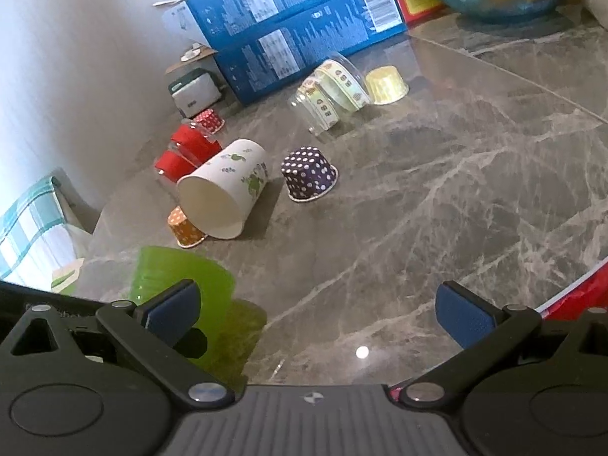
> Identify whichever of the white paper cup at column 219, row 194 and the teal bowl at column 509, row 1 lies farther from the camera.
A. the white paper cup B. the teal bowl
B
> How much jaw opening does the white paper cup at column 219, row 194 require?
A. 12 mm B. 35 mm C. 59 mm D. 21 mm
C
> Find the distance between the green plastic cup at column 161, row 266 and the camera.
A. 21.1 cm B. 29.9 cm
A
